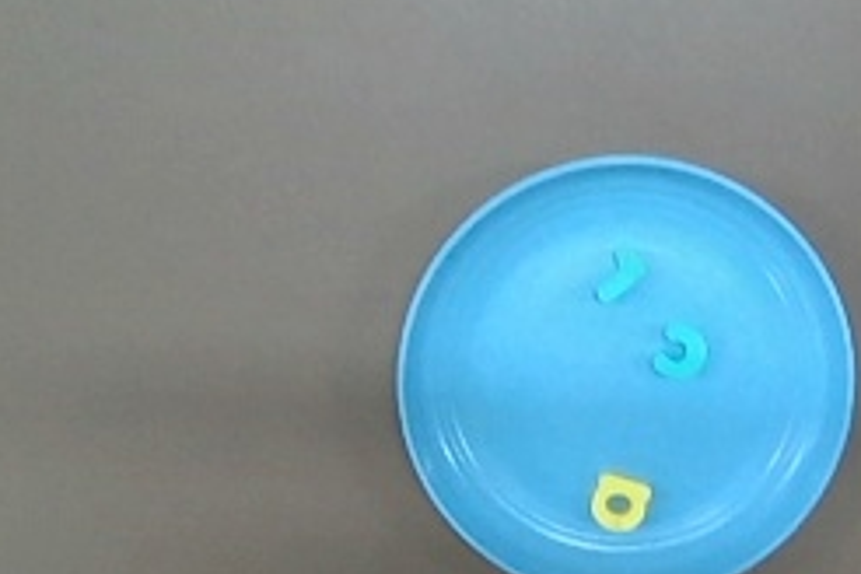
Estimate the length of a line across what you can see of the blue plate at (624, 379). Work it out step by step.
Real size: about 19.6 cm
Edge pixels: (400, 381), (852, 381)
Apparent size = 852 - 400 = 452 px
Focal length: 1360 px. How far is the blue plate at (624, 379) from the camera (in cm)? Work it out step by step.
Distance = focal length * real size / apparent size = 1360 * 19.6 / 452 = 59.0 cm
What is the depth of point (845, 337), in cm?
58.3
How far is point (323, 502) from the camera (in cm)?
62.1
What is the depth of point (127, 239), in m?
0.600
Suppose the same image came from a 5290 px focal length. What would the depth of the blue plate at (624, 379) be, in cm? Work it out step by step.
Distance = focal length * real size / apparent size = 5290 * 19.6 / 452 = 229.4 cm
